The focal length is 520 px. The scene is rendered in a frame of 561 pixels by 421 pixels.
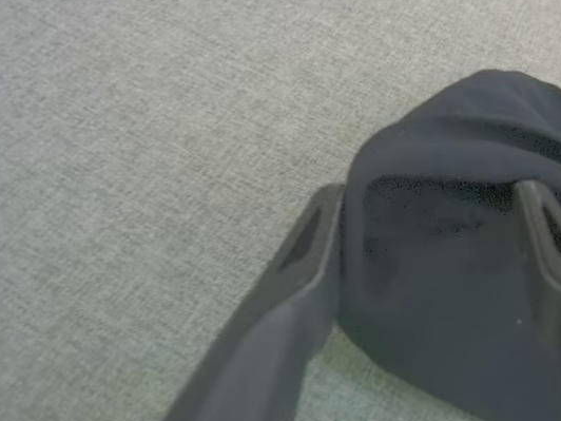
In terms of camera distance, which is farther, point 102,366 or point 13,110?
point 13,110

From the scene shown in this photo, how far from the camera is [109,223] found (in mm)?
163

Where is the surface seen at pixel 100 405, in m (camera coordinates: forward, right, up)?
(0.139, -0.041, -0.046)

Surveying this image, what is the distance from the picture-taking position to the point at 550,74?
0.681ft

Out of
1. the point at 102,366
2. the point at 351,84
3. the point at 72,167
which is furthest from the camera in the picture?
the point at 351,84

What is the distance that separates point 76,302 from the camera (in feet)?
0.50

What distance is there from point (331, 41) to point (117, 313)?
0.411ft

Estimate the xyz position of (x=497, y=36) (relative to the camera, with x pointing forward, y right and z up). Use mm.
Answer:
(218, 97, 80)

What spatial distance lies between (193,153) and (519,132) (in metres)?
0.10

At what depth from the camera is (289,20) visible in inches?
8.31

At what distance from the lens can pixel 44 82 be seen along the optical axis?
7.31 inches

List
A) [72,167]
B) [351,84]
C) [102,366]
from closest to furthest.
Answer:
[102,366] < [72,167] < [351,84]

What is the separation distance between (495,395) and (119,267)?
4.29 inches

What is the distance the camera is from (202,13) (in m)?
0.21

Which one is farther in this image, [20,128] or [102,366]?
[20,128]

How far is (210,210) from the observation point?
16.7cm

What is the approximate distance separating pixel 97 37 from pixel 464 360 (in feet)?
0.54

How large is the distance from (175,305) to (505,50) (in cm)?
17.0

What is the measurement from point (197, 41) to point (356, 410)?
13.9 centimetres

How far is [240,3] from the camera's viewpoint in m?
0.21

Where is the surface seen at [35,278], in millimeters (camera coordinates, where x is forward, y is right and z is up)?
(154, -62, -17)

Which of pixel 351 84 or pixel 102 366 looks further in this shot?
pixel 351 84

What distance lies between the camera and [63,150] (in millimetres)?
173
